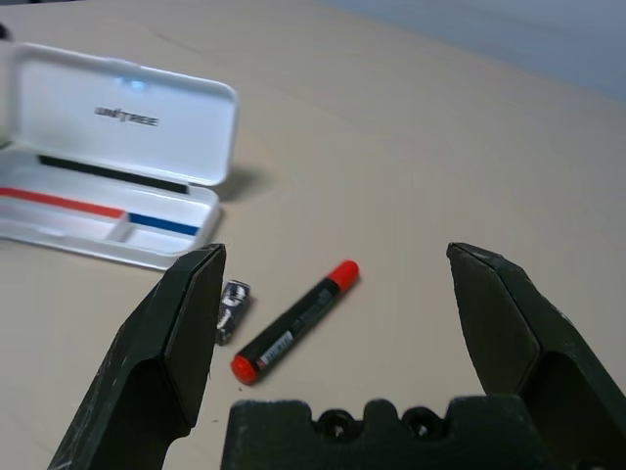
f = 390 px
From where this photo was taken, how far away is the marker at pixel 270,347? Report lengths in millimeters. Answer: roughly 229 millimeters
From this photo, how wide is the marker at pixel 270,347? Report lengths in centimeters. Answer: roughly 1.8 centimeters
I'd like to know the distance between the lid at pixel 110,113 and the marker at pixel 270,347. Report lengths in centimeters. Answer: roughly 24.8 centimeters
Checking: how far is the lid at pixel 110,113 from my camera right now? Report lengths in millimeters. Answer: roughly 329 millimeters
